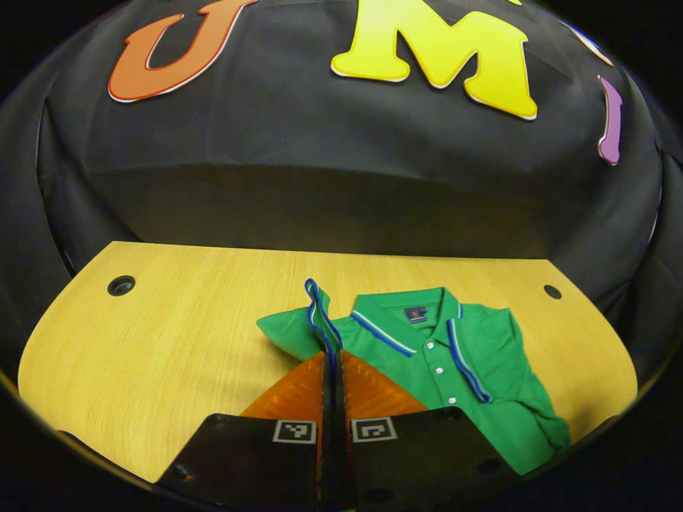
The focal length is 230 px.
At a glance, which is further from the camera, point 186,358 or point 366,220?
point 366,220

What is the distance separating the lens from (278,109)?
8.86 inches

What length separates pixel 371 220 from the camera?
0.343 metres

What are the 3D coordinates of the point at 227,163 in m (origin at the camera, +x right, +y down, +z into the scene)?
(-0.151, -0.144, 0.255)

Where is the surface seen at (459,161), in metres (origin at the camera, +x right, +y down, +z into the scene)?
(0.185, -0.164, 0.288)

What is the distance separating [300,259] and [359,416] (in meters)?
0.319

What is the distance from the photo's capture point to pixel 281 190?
0.297 meters

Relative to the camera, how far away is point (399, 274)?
0.377 m

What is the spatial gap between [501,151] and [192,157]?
48.2cm

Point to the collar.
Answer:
(403,323)

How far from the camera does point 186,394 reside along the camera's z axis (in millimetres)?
160

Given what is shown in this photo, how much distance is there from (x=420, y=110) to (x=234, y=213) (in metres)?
0.320

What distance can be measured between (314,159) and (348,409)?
29.5 centimetres

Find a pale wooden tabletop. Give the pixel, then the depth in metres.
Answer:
[154, 355], 0.181 metres

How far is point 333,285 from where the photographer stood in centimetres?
33.7

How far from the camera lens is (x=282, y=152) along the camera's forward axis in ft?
0.855

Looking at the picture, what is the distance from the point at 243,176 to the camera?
10.84 inches

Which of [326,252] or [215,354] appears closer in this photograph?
[215,354]

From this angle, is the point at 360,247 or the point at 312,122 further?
the point at 360,247
